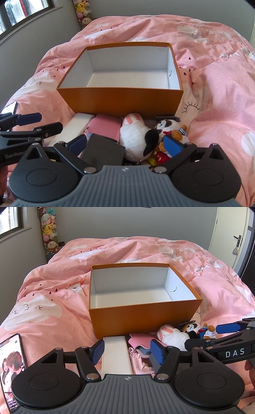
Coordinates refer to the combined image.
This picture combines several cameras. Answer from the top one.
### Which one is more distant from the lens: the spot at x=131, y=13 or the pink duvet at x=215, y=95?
spot at x=131, y=13

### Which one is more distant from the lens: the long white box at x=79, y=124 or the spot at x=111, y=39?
spot at x=111, y=39

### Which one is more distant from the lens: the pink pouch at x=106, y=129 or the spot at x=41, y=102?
spot at x=41, y=102

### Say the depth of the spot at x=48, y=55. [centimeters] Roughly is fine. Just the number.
52

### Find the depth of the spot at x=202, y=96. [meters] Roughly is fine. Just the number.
0.29

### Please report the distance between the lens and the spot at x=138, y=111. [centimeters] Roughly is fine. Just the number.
27

